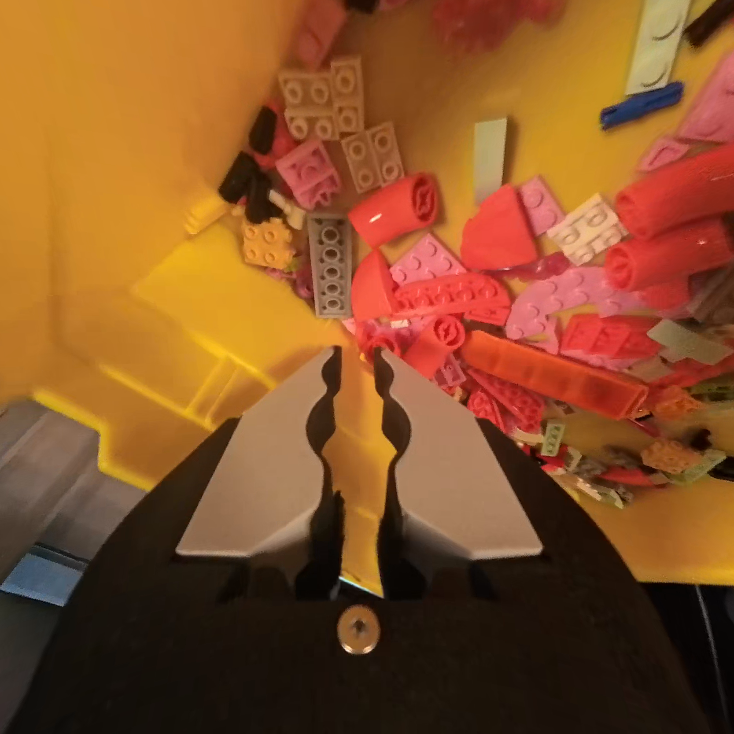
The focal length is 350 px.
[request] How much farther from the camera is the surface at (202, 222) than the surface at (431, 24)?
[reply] 4cm
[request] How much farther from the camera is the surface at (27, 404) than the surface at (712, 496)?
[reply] 179cm
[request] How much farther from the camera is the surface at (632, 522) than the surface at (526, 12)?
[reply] 12cm
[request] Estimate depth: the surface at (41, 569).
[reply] 208cm
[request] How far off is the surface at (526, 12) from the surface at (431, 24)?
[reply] 2cm
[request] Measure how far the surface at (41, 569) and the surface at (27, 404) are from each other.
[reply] 103cm
